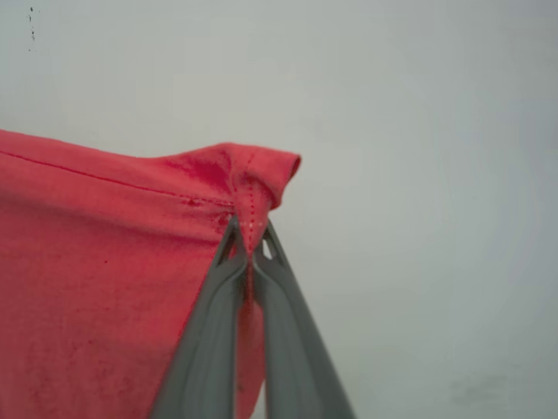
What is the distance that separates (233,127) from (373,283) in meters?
0.297

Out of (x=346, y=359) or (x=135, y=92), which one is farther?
(x=346, y=359)

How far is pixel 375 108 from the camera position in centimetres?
38.3

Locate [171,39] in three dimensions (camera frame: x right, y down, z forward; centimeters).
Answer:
(-14.3, -22.9, 36.4)

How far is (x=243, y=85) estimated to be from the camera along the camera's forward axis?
37.9cm

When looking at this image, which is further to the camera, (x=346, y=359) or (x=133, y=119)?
(x=346, y=359)

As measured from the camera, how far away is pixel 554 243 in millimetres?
416

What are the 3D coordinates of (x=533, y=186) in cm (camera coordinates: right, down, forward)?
(33.2, -3.0, 39.8)

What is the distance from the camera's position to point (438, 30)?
1.234 ft

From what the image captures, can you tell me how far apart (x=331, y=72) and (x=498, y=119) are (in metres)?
0.222

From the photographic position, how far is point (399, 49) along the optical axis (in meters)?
0.378

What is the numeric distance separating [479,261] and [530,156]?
151 millimetres

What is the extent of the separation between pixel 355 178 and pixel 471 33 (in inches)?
9.24

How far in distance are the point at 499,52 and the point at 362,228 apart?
11.05 inches

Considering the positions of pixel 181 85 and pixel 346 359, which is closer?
pixel 181 85

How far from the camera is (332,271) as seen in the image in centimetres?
42.2

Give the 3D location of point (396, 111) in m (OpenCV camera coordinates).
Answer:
(0.151, -0.127, 0.383)

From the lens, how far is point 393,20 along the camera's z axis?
375 millimetres

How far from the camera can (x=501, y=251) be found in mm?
418

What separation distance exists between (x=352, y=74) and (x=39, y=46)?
42.6cm

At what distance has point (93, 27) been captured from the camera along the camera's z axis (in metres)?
0.349
